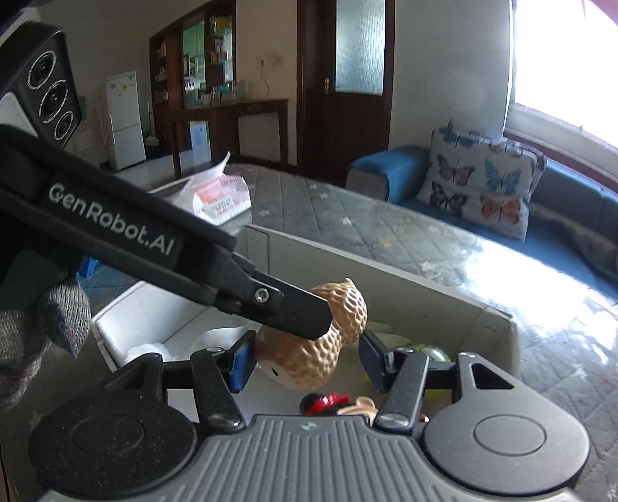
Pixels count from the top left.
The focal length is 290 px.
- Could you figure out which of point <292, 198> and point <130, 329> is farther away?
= point <292, 198>
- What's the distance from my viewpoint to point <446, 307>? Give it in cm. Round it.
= 21
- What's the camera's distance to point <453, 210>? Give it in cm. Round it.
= 126
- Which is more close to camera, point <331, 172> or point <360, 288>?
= point <360, 288>
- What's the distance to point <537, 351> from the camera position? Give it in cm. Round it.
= 23
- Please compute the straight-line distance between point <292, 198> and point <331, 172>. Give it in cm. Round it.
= 208
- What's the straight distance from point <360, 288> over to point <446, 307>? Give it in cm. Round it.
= 8
